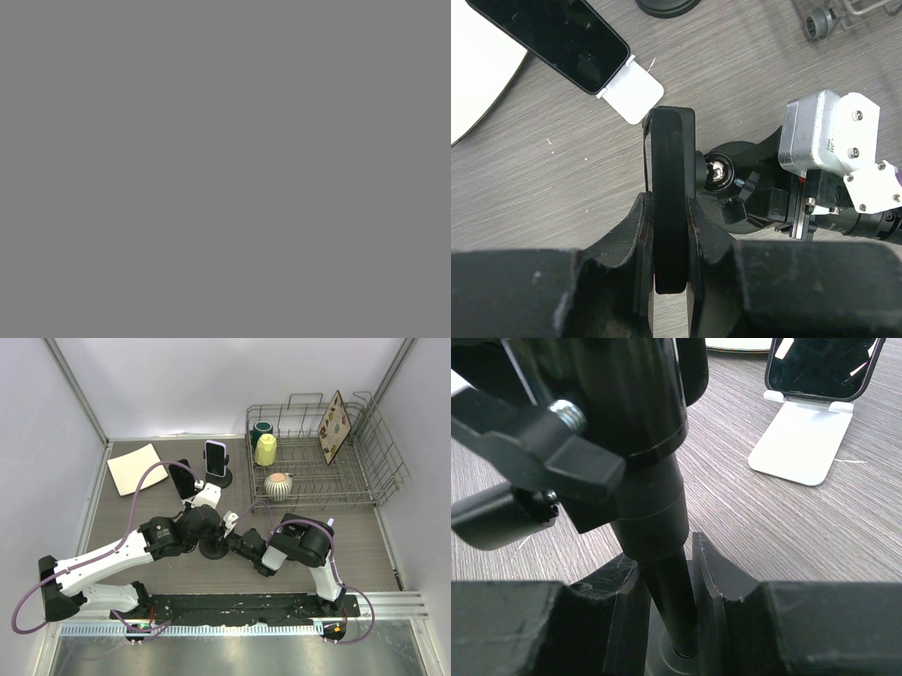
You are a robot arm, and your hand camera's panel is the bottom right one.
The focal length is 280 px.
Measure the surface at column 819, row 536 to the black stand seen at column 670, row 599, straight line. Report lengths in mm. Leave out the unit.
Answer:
142
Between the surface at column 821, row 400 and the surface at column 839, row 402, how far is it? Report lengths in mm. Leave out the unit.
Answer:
12
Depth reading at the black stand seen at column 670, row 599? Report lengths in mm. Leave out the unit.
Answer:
105
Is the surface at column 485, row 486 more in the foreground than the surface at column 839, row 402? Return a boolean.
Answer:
false
